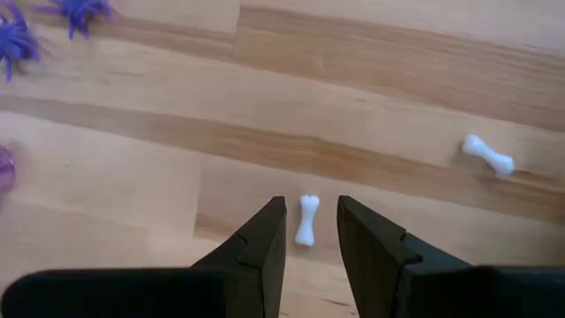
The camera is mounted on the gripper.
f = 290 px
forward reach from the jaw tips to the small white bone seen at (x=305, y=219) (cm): 3
